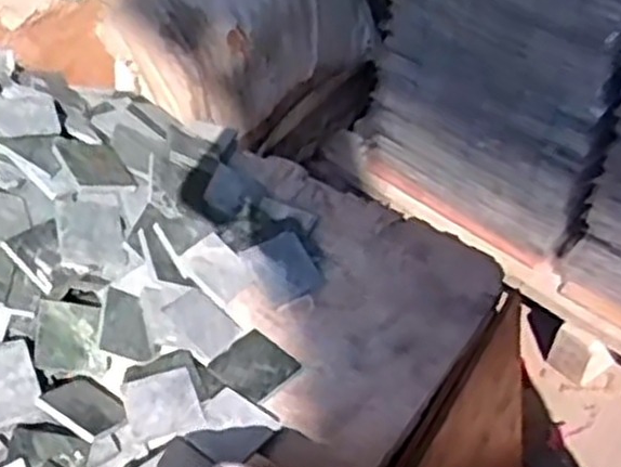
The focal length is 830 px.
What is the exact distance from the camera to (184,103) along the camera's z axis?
1.178 m

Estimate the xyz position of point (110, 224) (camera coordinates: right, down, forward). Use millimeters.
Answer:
(-150, -5, 619)

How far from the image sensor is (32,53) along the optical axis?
1057 millimetres

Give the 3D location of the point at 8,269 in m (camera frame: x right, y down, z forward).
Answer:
(-0.212, 0.025, 0.570)

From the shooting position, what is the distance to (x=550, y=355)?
124.5 centimetres

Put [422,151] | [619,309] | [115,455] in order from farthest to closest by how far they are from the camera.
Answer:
[422,151] > [619,309] > [115,455]

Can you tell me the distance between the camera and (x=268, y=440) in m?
0.538

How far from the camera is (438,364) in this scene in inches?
23.66

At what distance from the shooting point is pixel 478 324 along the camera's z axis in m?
0.624

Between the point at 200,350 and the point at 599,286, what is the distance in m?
0.784

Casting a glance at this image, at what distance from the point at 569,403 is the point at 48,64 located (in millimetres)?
838

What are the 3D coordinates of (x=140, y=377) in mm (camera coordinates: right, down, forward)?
(-121, 102, 571)

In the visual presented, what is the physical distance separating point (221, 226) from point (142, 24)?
57.2cm

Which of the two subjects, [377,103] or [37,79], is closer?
[37,79]

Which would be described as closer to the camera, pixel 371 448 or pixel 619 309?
pixel 371 448

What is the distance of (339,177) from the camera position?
1.483 metres

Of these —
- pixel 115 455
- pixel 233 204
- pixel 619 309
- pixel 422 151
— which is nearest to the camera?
pixel 115 455

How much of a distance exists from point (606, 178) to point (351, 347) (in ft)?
2.103

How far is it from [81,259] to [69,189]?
55 mm

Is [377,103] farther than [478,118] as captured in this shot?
Yes

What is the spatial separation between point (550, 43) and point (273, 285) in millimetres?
638

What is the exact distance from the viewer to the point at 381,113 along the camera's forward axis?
1.373 meters

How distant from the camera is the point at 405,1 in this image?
1.234 metres
